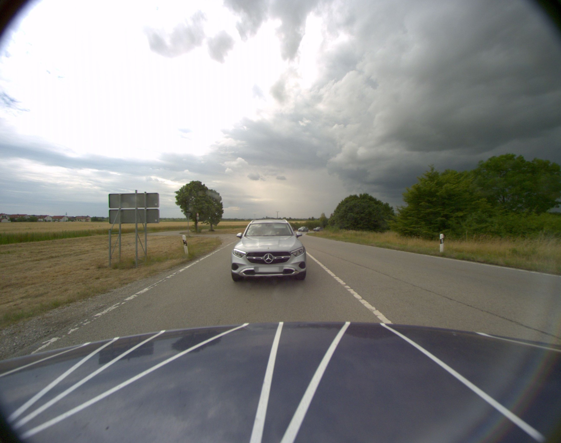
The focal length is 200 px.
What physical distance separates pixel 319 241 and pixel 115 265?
14.9m

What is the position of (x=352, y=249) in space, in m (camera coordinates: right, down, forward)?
(4.54, 1.64, 12.72)

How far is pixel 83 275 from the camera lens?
695cm

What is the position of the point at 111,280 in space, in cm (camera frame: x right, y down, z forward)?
(-546, 180, 631)

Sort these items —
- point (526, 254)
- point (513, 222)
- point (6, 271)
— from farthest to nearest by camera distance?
point (513, 222) > point (526, 254) > point (6, 271)

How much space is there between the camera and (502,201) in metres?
19.5

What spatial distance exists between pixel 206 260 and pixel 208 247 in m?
4.55

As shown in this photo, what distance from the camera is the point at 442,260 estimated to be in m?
9.00

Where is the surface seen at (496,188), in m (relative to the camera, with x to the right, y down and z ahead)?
(19.45, -3.16, 17.85)

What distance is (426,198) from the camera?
17172mm

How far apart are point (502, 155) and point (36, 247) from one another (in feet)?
134

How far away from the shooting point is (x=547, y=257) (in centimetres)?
816

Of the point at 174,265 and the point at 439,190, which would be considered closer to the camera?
the point at 174,265

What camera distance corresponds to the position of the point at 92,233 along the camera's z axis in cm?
2385

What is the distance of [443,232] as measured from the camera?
15.9m

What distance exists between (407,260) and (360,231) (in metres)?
23.0

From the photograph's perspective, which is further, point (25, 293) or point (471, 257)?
point (471, 257)

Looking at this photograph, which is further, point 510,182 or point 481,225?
point 510,182

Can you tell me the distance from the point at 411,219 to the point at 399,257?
10839 mm

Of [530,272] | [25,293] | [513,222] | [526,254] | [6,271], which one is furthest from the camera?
[513,222]

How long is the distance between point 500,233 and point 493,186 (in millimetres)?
7259

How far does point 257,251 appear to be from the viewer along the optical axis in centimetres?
463

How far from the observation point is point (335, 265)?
750 centimetres
